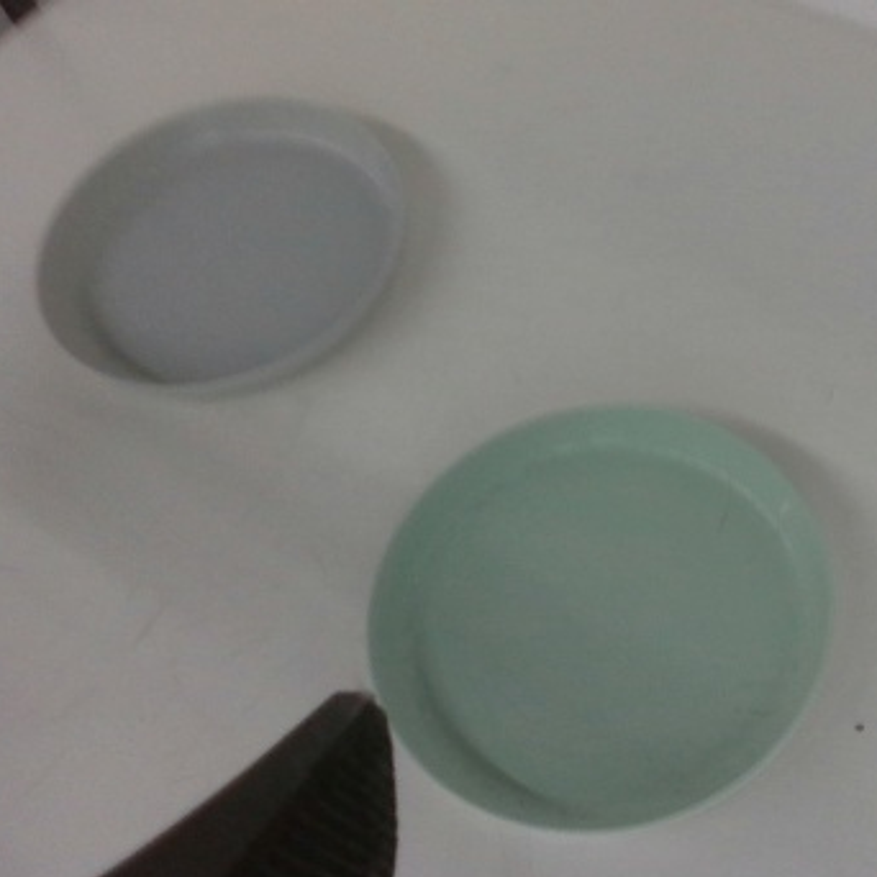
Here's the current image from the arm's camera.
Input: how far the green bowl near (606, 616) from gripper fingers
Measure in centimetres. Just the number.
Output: 35.0
